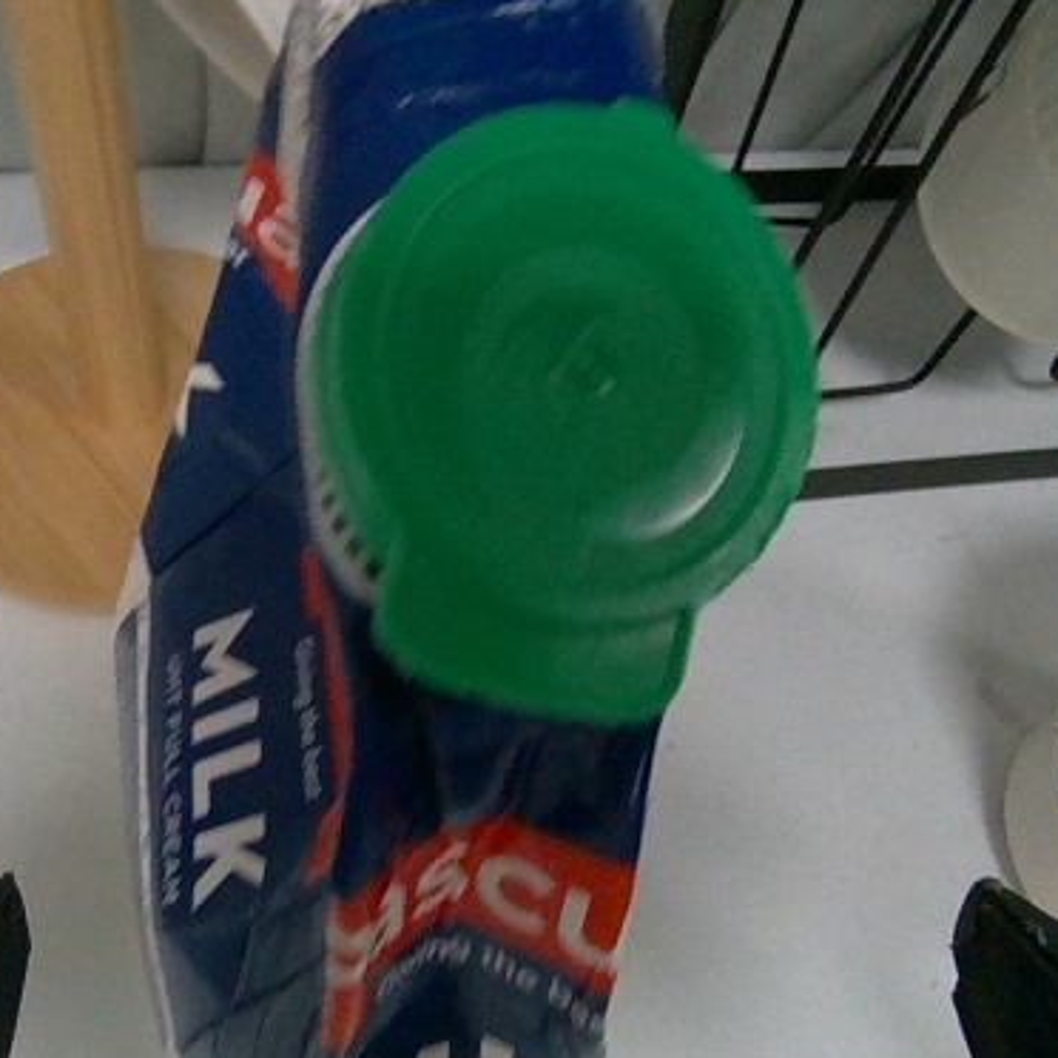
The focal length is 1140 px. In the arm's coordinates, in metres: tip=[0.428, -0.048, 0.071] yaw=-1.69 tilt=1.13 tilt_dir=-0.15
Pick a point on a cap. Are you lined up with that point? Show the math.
Cap: at (556, 405)
Where the gripper would land if lowered vertically: (466, 888)
Gap right in the picture: about -0.004 m
Gap up in the picture: about 0.005 m
Picture right, in the arm's axes = (cos(yaw), sin(yaw)) = (cos(-1.69), sin(-1.69)) = (-0.119, -0.993)
Picture up, in the arm's axes = (-sin(yaw), cos(yaw)) = (0.993, -0.119)
Move = gap right * picture right + gap up * picture up = -0.004 * (-0.119, -0.993) + 0.005 * (0.993, -0.119) = (0.005, 0.003) m
Goal = tip + move = (0.428, -0.048) + (0.005, 0.003) = (0.433, -0.045) m
Length of the move = sqrt(0.005^2 + 0.003^2) = 0.006 m
Lined up (within 0.02 m)? 0.006 < 0.02, so yes
